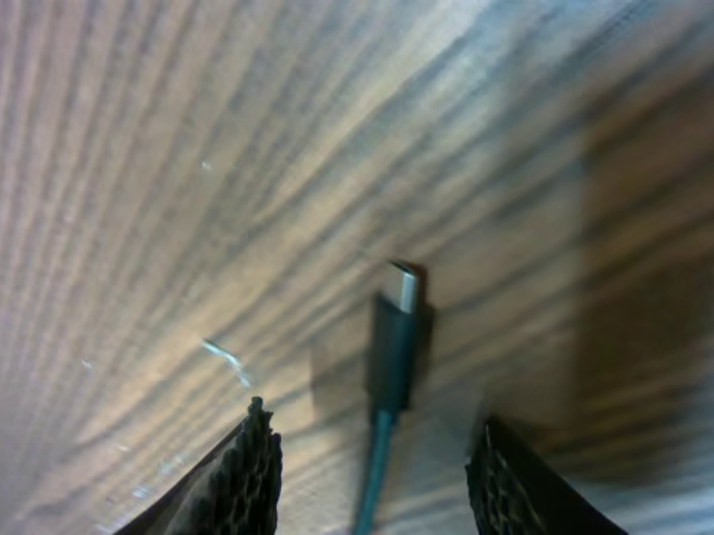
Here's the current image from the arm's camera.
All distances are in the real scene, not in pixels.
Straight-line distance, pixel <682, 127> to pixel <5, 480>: 28.9cm.
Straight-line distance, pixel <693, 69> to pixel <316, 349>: 8.5cm.
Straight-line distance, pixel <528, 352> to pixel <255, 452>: 5.0cm.
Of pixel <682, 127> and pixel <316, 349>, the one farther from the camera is pixel <316, 349>.
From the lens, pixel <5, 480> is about 23.0cm away.
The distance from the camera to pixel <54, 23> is 11.7cm.
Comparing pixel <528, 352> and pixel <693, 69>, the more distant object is pixel <528, 352>.
